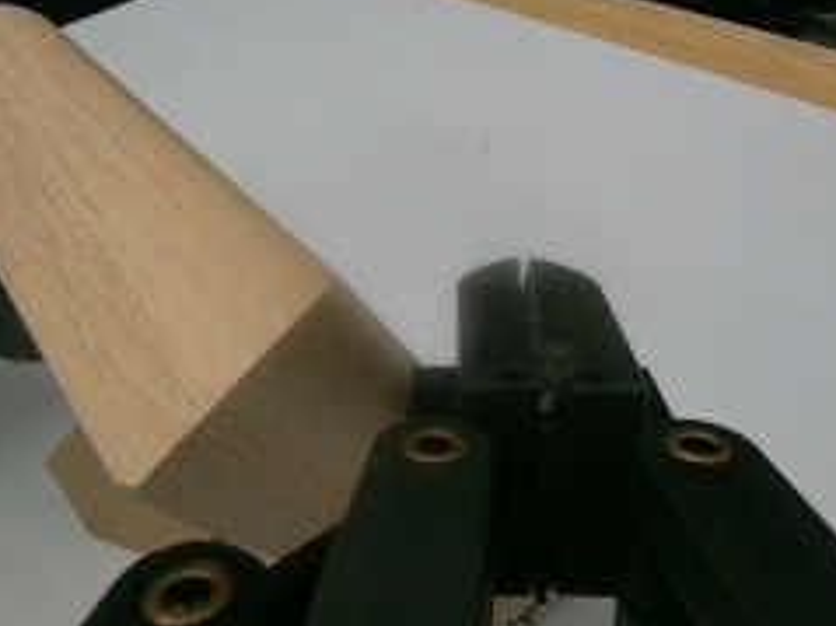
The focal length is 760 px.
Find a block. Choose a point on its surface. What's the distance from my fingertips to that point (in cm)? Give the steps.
Where the fingertips would meet: at (506, 337), depth ≈ 11.2 cm
Block: at (106, 264), depth ≈ 8.9 cm
Forward = object depth − fingertip depth = 8.9 − 11.2 = -2.3 cm
Right of the fingertips ≈ -4.8 cm
Down from the fingertips ≈ -1.0 cm
Total distance = √(forward² + right² + down²) = √((-2.3)² + (-4.8)² + (-1.0)²) = 5.4 cm
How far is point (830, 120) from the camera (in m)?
0.313
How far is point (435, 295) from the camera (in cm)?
25.3
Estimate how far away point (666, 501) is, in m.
0.066
